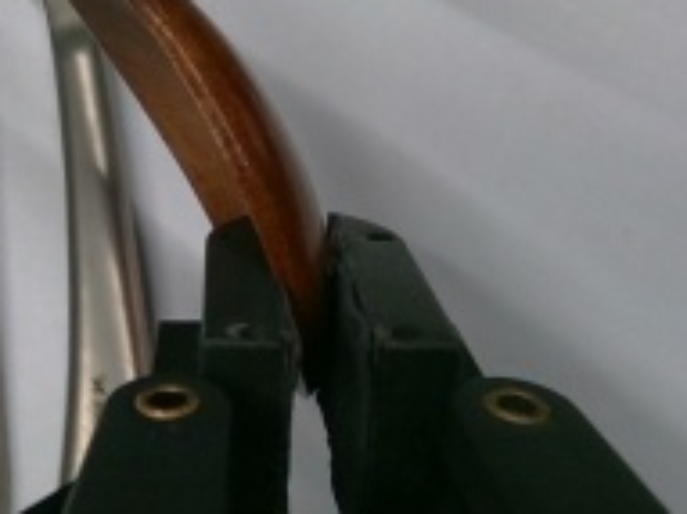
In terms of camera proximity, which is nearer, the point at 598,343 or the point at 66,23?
the point at 598,343

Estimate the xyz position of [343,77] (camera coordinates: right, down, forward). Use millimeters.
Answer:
(0, -36, 156)

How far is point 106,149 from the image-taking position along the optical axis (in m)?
0.148

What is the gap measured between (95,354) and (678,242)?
102mm

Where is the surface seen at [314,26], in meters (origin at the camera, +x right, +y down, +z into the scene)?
(-0.006, -0.048, 0.161)

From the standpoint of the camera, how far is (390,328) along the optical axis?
77mm

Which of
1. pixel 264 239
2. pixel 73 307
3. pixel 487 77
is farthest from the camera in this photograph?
pixel 487 77

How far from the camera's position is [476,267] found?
0.143 meters

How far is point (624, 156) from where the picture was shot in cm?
15.0

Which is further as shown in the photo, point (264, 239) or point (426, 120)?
point (426, 120)

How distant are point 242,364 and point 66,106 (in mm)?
100

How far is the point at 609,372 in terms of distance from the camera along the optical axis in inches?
5.40

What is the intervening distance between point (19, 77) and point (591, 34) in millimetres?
116

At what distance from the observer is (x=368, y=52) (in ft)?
0.521

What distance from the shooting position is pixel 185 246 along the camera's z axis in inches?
5.65

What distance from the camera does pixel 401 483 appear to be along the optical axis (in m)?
0.077

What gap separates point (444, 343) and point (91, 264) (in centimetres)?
8.4

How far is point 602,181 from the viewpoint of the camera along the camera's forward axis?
0.487ft

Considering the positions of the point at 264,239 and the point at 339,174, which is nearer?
the point at 264,239

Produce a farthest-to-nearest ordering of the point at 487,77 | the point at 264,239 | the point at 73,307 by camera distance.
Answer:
the point at 487,77
the point at 73,307
the point at 264,239

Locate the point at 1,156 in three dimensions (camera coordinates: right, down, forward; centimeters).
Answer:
(-6.9, -2.0, 14.8)

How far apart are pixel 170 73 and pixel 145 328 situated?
0.054 metres

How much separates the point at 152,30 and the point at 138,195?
54mm
